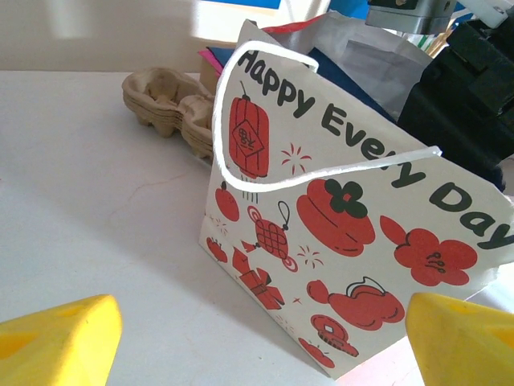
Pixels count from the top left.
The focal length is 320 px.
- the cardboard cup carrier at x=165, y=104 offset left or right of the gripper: 13.4 centimeters to the left
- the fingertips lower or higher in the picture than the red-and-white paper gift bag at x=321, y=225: lower
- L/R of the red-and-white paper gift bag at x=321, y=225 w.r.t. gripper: right
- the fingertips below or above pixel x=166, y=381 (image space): above
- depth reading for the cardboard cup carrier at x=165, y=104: 44.1 centimeters
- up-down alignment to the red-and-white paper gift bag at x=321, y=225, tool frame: 4.3 centimeters down
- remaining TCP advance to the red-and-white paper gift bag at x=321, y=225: 11.9 centimeters
